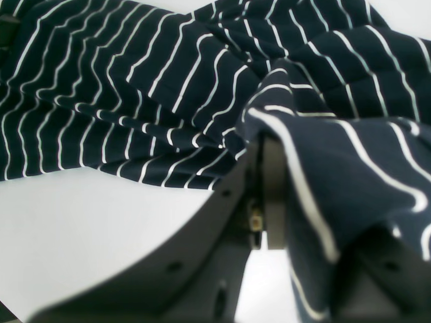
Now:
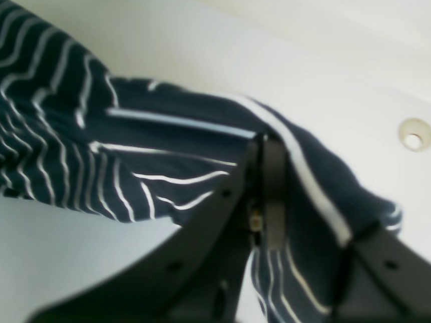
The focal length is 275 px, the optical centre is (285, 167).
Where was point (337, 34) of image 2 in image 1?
out of view
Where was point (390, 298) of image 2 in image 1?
on the gripper
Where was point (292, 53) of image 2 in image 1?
out of view
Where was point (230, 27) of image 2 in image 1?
out of view
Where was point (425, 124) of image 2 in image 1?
out of view
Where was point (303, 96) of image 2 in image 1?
out of view
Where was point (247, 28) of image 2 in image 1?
out of view
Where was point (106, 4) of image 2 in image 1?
out of view
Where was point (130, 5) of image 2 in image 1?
out of view
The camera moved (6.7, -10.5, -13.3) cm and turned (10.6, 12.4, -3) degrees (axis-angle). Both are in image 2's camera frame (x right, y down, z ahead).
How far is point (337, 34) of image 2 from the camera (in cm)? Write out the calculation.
Same point in image 1: out of view, so can't triangulate
Depth by eye ≈ 51.6 cm
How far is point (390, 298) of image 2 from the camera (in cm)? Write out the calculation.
Same point in image 1: it moves with the camera, so can't triangulate
Depth by eye ≈ 5.3 cm
